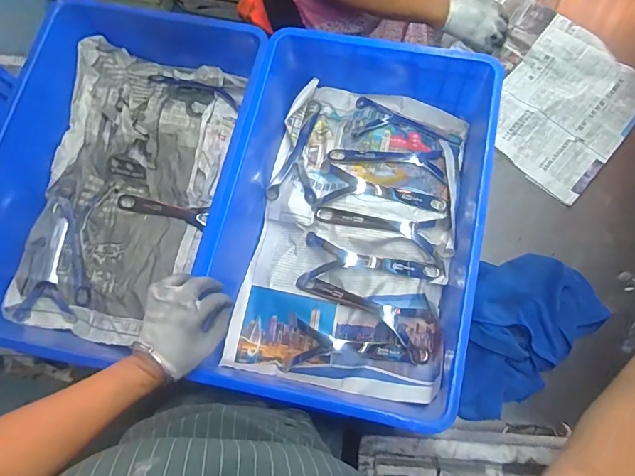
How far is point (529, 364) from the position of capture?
2.137 ft

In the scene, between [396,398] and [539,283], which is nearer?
[396,398]

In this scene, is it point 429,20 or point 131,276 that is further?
point 429,20

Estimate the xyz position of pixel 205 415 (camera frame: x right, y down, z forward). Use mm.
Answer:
(-104, 166, 395)

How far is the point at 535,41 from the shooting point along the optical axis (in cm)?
78.8

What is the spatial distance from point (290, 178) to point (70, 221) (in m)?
0.366

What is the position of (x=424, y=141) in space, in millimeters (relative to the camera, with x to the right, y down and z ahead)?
(184, -167, 697)

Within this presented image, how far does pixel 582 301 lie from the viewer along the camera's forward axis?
65.3cm

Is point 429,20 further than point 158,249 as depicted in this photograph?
Yes

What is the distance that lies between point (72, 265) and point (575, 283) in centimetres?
82.7

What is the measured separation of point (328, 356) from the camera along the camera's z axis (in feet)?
2.042

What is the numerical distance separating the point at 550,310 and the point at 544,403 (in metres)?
0.155

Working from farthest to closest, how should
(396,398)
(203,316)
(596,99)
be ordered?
(596,99), (396,398), (203,316)

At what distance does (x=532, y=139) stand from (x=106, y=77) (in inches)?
31.11

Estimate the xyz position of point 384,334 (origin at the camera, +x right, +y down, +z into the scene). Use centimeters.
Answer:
(10.5, 15.1, 63.6)

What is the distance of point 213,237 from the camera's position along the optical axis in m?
0.566

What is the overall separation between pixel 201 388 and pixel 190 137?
39.1 centimetres

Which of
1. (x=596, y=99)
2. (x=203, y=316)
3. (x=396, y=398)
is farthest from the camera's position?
(x=596, y=99)

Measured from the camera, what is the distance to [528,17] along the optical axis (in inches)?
31.28

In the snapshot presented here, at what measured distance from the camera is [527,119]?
76.8cm

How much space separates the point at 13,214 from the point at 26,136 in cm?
12.2

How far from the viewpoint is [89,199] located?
2.326 feet

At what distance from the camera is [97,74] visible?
2.464ft
